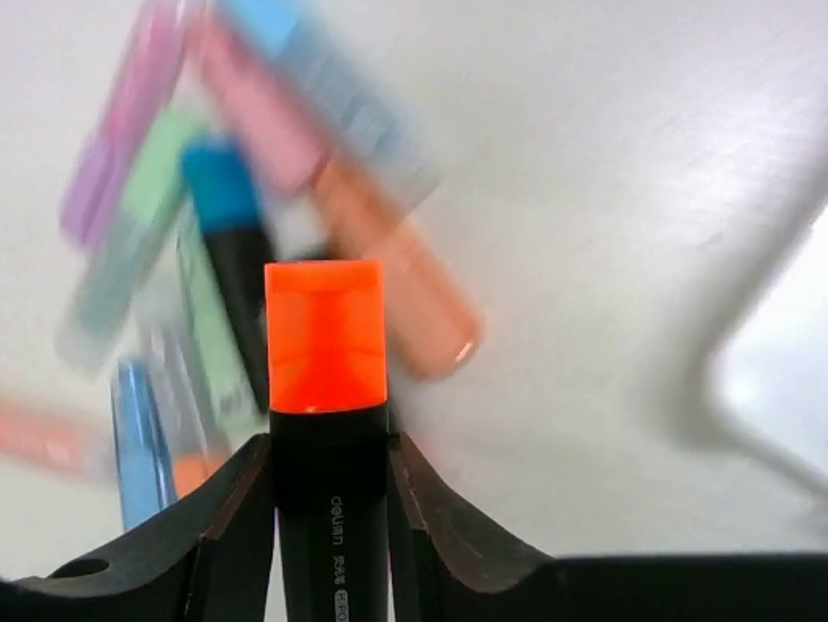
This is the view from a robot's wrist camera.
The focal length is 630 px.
Operator: If a lamp at the camera lit two equally pale objects, which would get less light, the green-capped highlighter at x=121, y=265 or the orange-capped black highlighter at x=325, y=305?
Robot: the green-capped highlighter
Operator: Of the statements the orange-capped black highlighter at x=325, y=305 is nearer or the blue cap at x=216, y=172 is nearer, regarding closeness to the lens, which one holds?
Robot: the orange-capped black highlighter is nearer
Operator: If this photo were printed and then turned round through a half circle, which side would the green-capped highlighter at x=121, y=265 be on, right or left?
Robot: right
Operator: If a person has spotted the orange-capped black highlighter at x=325, y=305, is looking rightward in the picture the right advice for finding the green-capped highlighter at x=121, y=265?
Robot: no
